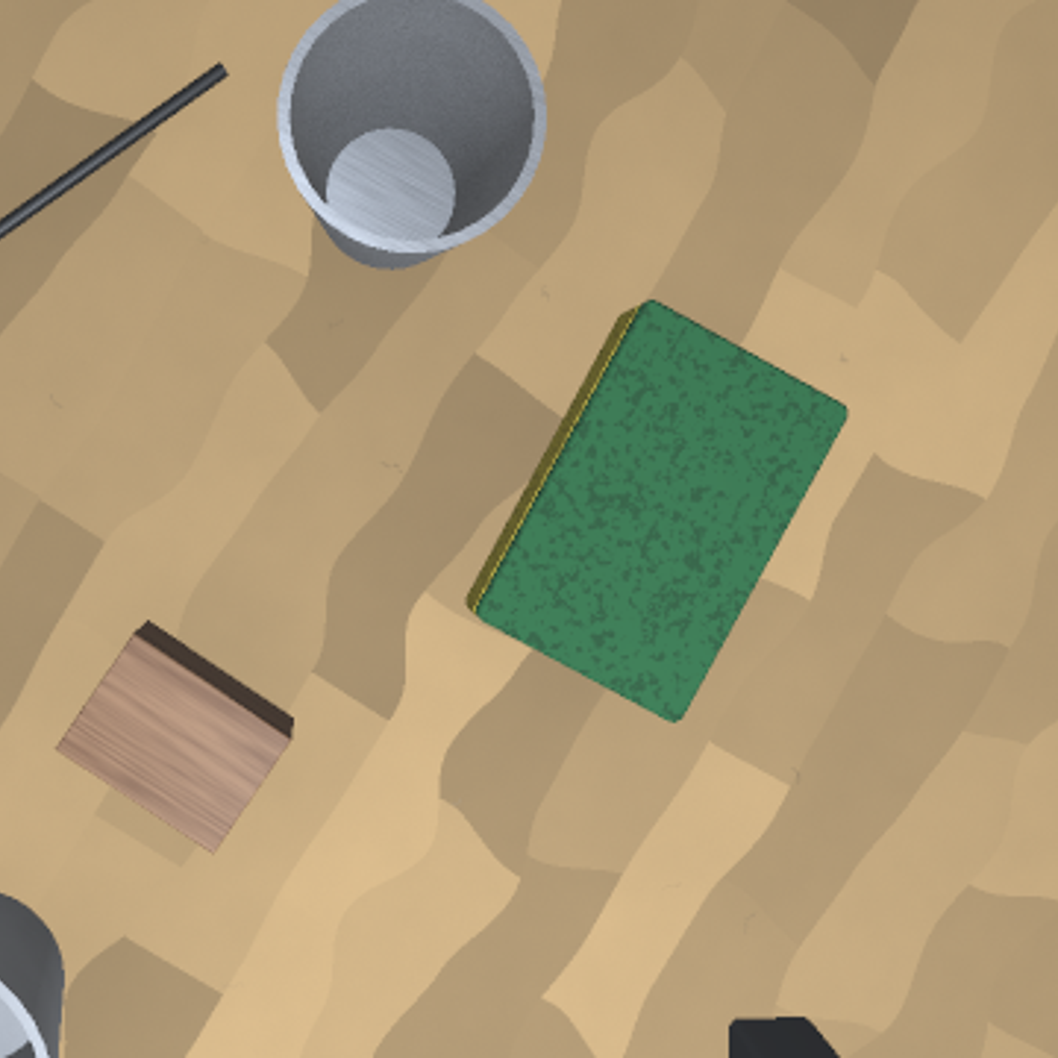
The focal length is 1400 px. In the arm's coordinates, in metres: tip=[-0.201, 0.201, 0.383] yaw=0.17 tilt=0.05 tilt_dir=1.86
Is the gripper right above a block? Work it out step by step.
Block: pixel (177, 736)
Going straight down, the gripper lands at: (309, 672)
Error right in the image: about -0.038 m
Error up in the image: about -0.014 m
Image right, in the arm's axes = (cos(yaw), sin(yaw)) = (cos(0.17), sin(0.17)) = (0.986, 0.169)
Image up, in the arm's axes = (-sin(yaw), cos(yaw)) = (-0.169, 0.986)
Move = error right * image right + error up * image up = -0.038 * (0.986, 0.169) + (-0.014) * (-0.169, 0.986) = (-0.035, -0.020) m
Goal = tip + move = (-0.201, 0.201) + (-0.035, -0.020) = (-0.236, 0.181) m
Distance to move = sqrt((-0.035)^2 + (-0.020)^2) = 0.040 m
Lined up (within 0.02 m)? 0.040 >= 0.02, so no
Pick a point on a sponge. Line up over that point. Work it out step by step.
Sponge: pixel (656, 509)
Going straight down, the gripper lands at: (309, 672)
Error right in the image: about 0.103 m
Error up in the image: about 0.053 m
Image right, in the arm's axes = (cos(yaw), sin(yaw)) = (cos(0.17), sin(0.17)) = (0.986, 0.169)
Image up, in the arm's axes = (-sin(yaw), cos(yaw)) = (-0.169, 0.986)
Move = error right * image right + error up * image up = 0.103 * (0.986, 0.169) + 0.053 * (-0.169, 0.986) = (0.093, 0.070) m
Goal = tip + move = (-0.201, 0.201) + (0.093, 0.070) = (-0.108, 0.271) m
Distance to move = sqrt(0.093^2 + 0.070^2) = 0.116 m
Lined up to begin with (within 0.02 m)? 0.116 >= 0.02, so no
